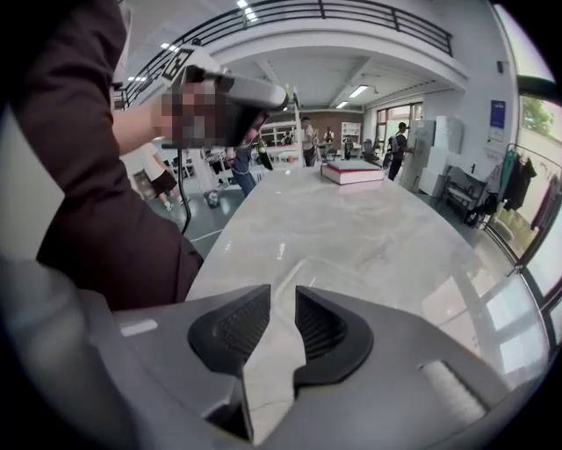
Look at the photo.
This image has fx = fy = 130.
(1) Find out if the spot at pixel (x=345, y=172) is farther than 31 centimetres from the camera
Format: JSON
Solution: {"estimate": true}
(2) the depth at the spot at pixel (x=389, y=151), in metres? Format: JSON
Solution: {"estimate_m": 2.42}
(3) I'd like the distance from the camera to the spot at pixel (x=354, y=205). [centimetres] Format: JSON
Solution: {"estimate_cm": 38}
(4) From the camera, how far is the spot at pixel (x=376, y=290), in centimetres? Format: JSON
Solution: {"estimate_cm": 17}
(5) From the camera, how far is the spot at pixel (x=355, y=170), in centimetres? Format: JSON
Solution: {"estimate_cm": 50}
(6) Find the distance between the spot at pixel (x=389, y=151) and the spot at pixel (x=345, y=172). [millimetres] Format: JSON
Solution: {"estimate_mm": 3312}
